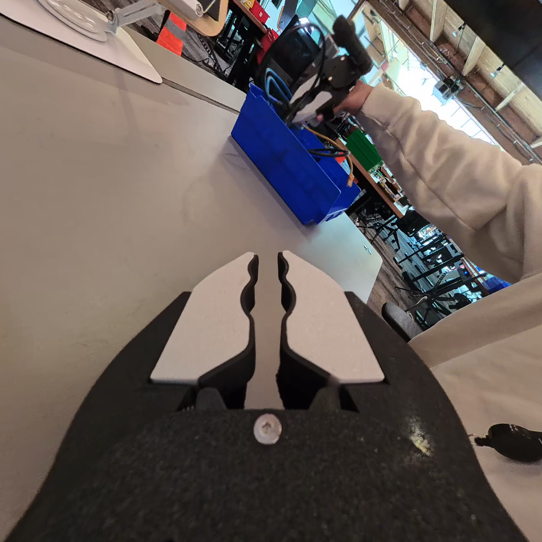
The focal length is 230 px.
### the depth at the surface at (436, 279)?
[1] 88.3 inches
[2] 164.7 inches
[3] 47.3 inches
[2] 164.7 inches

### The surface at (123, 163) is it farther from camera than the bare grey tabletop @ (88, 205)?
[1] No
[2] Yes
[2] Yes

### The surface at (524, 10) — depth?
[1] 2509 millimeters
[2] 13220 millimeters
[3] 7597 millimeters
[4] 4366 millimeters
[1] 2509 millimeters

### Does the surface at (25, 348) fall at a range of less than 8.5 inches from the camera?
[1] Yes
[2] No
[1] Yes

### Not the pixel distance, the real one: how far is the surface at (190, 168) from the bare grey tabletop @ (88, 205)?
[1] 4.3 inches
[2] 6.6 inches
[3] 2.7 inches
[2] 6.6 inches

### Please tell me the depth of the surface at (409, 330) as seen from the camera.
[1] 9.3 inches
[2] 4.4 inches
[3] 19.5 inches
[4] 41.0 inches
[3] 19.5 inches

